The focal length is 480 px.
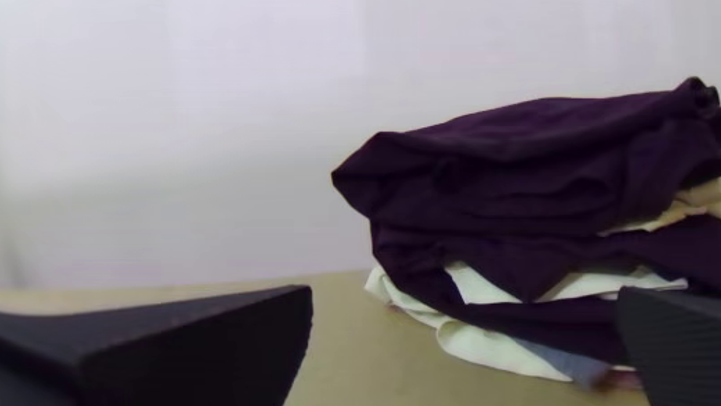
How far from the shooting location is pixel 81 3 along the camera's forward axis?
63.8cm

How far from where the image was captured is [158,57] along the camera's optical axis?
0.646 meters

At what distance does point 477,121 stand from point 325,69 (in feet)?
0.957

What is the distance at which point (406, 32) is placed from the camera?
1.947ft

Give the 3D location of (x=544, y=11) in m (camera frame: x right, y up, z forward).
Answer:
(0.235, 0.255, 0.560)

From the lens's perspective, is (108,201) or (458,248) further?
(108,201)

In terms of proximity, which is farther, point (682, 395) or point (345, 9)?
point (345, 9)

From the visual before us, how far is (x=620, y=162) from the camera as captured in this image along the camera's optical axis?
0.773 ft

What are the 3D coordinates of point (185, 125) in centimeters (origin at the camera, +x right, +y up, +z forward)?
(-26.4, 10.9, 66.7)

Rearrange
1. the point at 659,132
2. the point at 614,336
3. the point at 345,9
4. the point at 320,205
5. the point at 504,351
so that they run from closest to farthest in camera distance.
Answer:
the point at 659,132 < the point at 614,336 < the point at 504,351 < the point at 345,9 < the point at 320,205

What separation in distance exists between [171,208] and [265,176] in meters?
0.170

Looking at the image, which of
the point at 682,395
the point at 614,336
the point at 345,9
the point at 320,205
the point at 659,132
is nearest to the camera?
the point at 682,395

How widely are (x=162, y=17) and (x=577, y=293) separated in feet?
2.137

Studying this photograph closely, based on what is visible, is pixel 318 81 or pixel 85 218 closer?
pixel 318 81

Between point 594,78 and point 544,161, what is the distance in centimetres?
37.9

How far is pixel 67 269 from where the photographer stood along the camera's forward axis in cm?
75.7

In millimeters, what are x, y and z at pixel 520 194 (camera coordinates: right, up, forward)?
(103, 5, 295)

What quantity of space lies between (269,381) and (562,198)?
23.4cm

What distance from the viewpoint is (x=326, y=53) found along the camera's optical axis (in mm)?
614

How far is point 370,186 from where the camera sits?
399 mm

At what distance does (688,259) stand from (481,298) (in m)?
0.153

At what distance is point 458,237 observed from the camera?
13.40 inches

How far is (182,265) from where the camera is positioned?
0.718 metres
